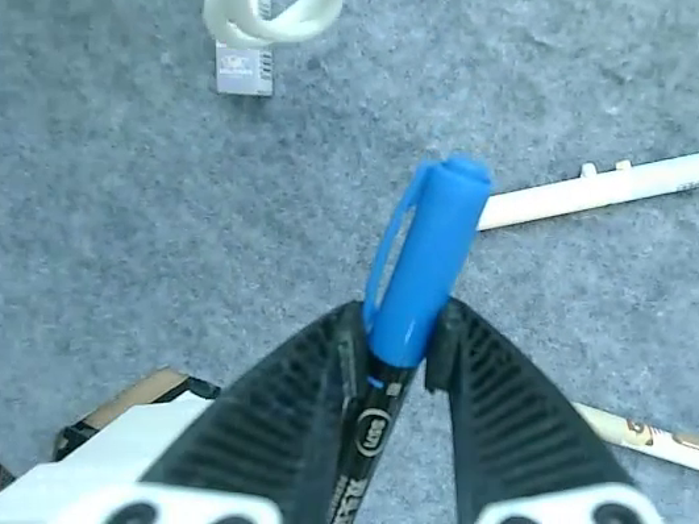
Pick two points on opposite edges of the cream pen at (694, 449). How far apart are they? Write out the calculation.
Actual size ≈ 1.2 cm
Opposite edges: (688, 468), (698, 437)
Size in the image = √((698 - 688)² + (468 - 437)²) = 33 px
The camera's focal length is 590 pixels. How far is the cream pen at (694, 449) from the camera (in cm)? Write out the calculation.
Depth = focal length × actual size / size in the image = 590 × 1.2 / 33 = 21.5 cm
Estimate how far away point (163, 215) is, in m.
0.248
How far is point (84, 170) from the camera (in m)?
0.248
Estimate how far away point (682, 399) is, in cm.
23.3
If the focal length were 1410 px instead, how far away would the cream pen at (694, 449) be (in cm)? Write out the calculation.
Depth = focal length × actual size / size in the image = 1410 × 1.2 / 33 = 51.3 cm
